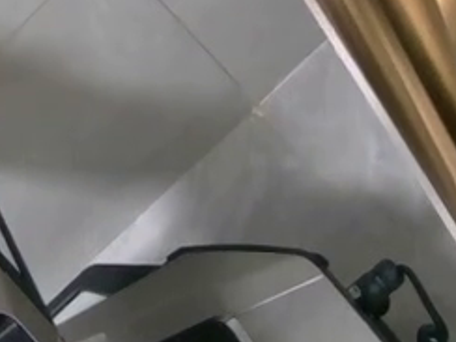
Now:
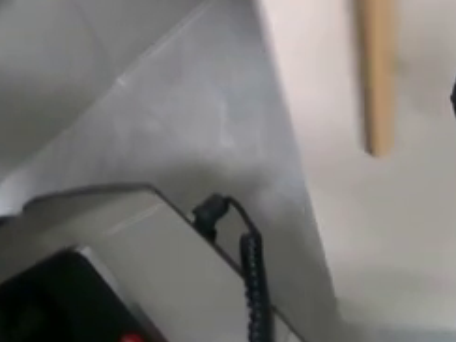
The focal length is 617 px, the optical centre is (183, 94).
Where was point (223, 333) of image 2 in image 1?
out of view
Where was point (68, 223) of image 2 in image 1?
[214, 286]
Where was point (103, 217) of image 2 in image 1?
[255, 279]
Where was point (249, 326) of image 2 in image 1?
out of view
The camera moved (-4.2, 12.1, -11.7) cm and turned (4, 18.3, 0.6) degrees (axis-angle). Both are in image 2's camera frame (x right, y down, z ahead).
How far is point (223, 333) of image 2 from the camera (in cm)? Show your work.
Same point in image 1: out of view, so can't triangulate
Estimated depth ≈ 76.2 cm
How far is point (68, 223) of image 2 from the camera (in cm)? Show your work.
Same point in image 1: (214, 286)
Lens distortion: small
With the camera's turn undone = (214, 286) rotated by (-4, -18.3, -0.6) degrees = (13, 343)
Disparity in y = 343 − 223 = 120 px
Pixels from centre = 343 − 94 = 249 px
Depth = (focal length × move down − pixels from centre × move ahead) / disparity = (617 × 12.1 − 249 × (-11.7)) / 120 = (7465.7 − (-2913.3)) / 120 = 10379 / 120 = 86.5 cm
